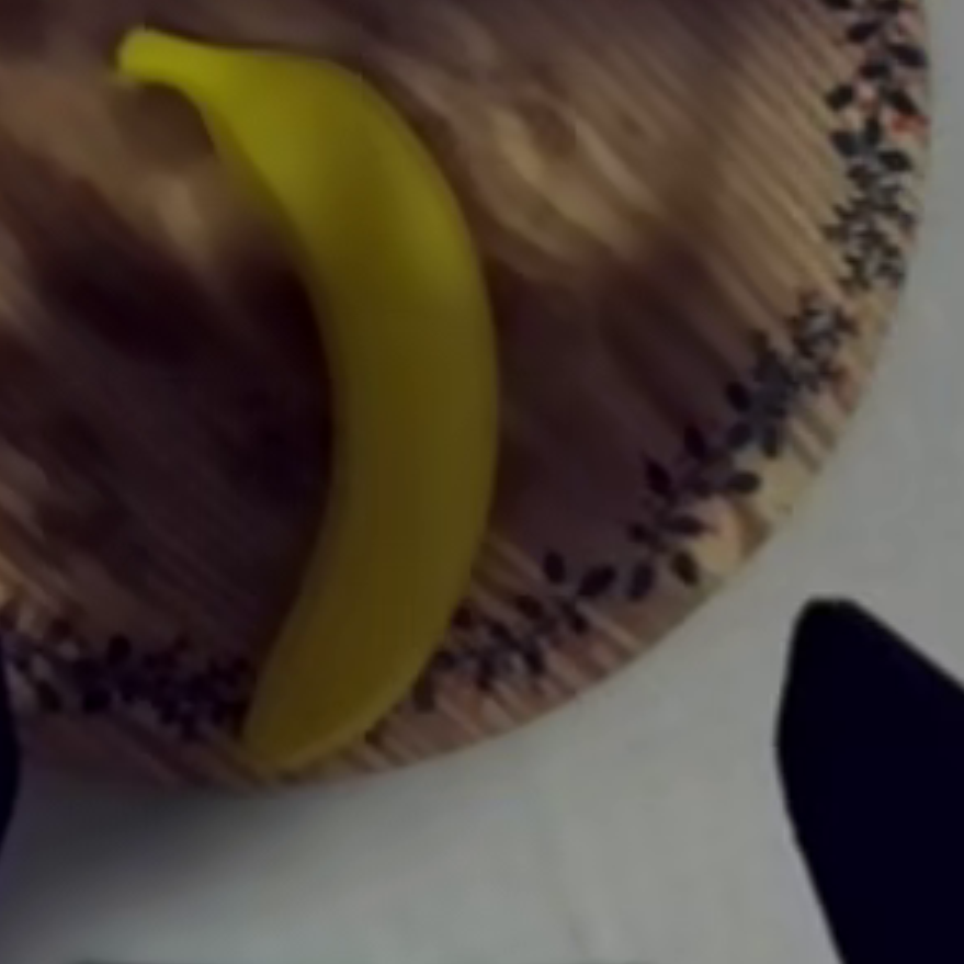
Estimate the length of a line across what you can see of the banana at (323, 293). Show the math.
Physical span ≈ 12.6 cm
Edge pixels: (280, 54), (397, 702)
Span in pixels = √((397 - 280)² + (702 - 54)²) = 658 px
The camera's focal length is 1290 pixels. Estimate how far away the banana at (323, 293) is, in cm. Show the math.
Distance = focal length · physical span / span in pixels = 1290 · 12.6 / 658 = 24.7 cm
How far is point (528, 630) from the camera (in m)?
0.264
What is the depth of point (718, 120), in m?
0.263
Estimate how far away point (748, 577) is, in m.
0.279
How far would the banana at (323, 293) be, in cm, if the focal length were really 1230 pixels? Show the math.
Distance = focal length · physical span / span in pixels = 1230 · 12.6 / 658 = 23.6 cm
